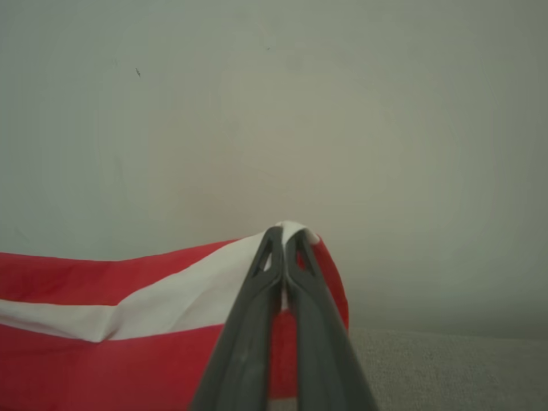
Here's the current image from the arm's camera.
Input: Guess how far the surface at (52, 234) is from the lens. In inches, please.
Output: 18.1 inches
Input: What's the depth to the surface at (389, 64)? In inches, please.
Output: 9.4 inches
Input: I want to know how far the surface at (72, 222) is from the surface at (307, 176). In inches, please.
Output: 14.4 inches
Input: If I'm looking through this camera, how far away is the surface at (307, 176)? In inches, please.
Output: 11.9 inches
Input: Depth reading at the surface at (485, 57)? In inches, please.
Output: 8.7 inches
